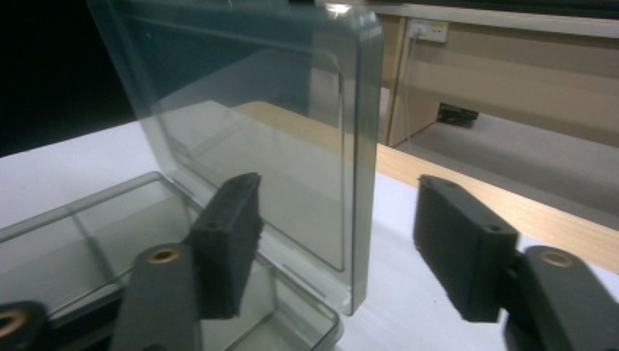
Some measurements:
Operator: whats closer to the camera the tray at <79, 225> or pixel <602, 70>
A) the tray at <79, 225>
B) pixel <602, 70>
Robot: A
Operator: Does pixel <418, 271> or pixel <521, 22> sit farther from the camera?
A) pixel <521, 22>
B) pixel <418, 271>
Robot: A
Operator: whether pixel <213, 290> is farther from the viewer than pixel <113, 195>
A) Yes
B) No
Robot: B
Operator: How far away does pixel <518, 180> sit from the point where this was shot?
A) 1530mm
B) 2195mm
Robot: A
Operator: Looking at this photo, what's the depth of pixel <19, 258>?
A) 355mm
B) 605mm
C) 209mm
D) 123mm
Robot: C
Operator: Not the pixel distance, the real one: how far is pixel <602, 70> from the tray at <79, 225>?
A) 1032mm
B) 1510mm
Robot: B
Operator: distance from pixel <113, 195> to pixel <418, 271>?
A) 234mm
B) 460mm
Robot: A
